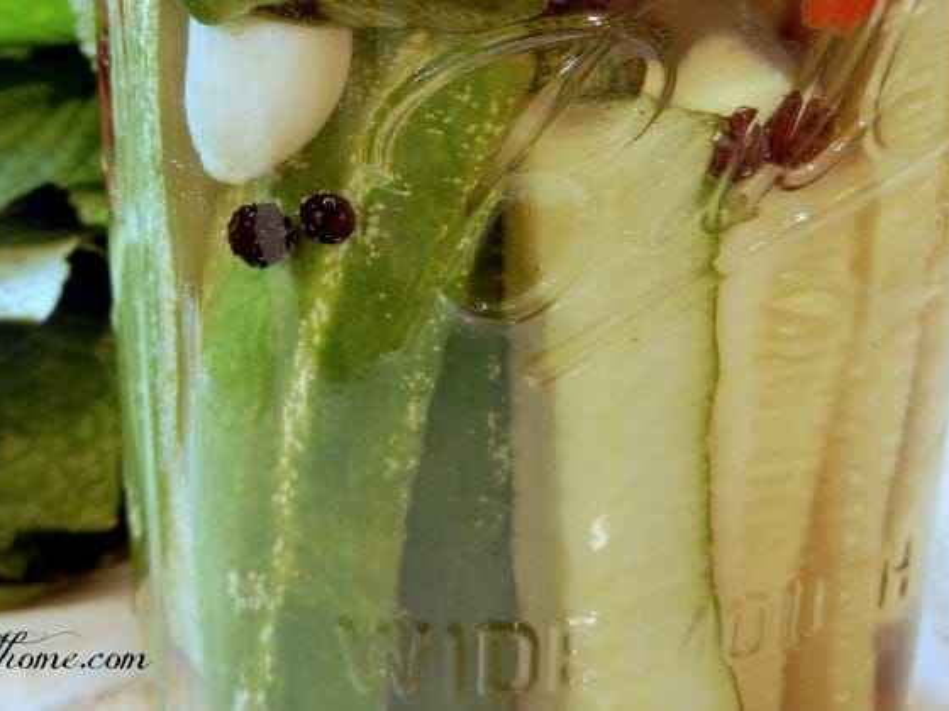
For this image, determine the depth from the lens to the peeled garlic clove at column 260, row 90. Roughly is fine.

8 in.

